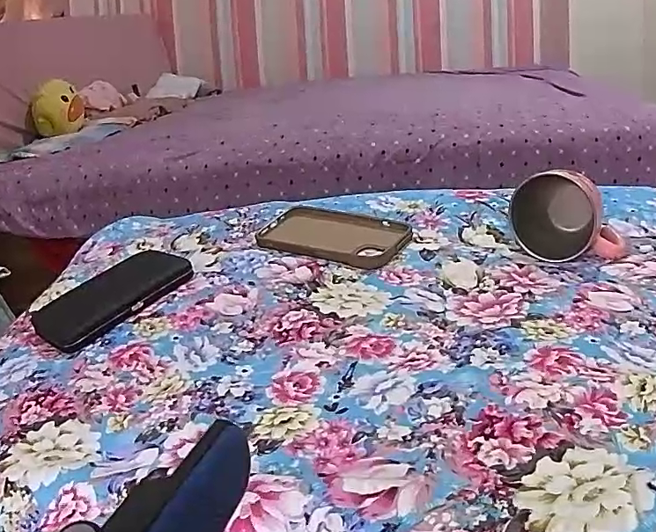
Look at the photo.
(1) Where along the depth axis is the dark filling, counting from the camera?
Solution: There isn't a dark filling in this view.
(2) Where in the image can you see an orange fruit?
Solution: I don't see the orange fruit anywhere in the frame.
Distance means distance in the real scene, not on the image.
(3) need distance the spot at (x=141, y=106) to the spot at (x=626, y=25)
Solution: Roughly 86.6 inches.
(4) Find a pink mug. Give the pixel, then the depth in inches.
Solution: (x=557, y=217), 17.3 inches
